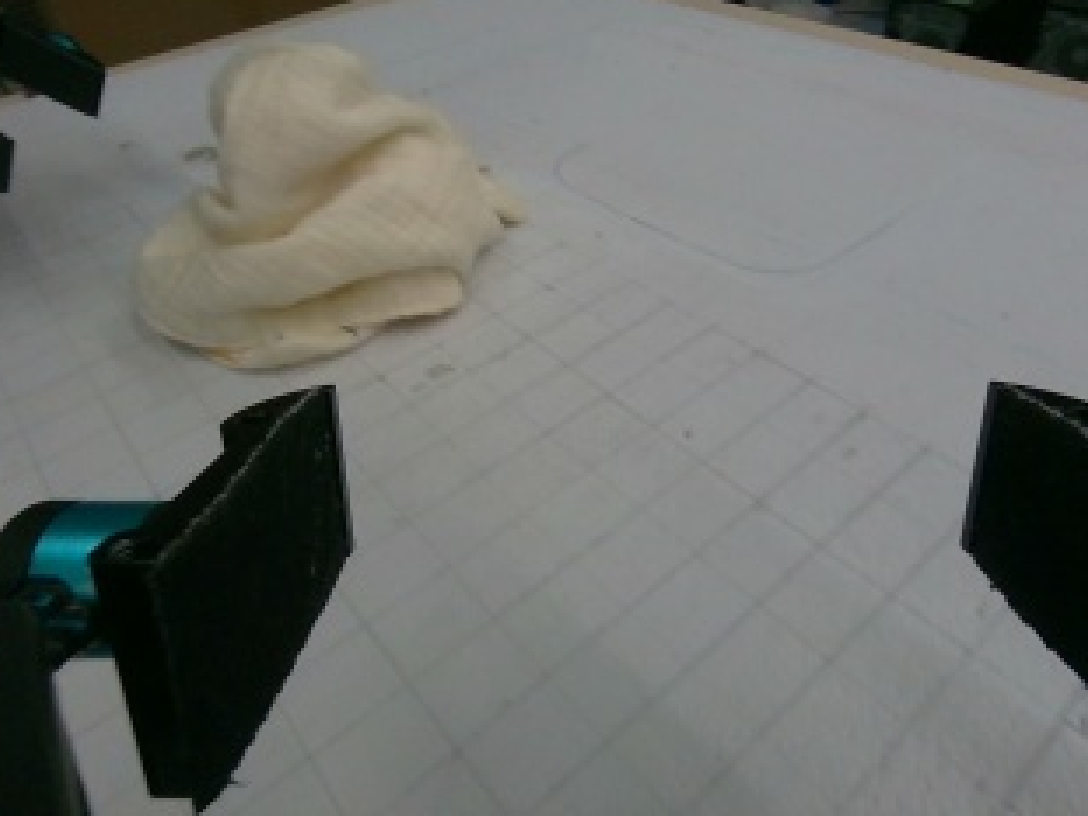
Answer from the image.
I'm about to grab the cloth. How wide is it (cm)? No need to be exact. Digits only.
9

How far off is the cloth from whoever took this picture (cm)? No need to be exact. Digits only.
24

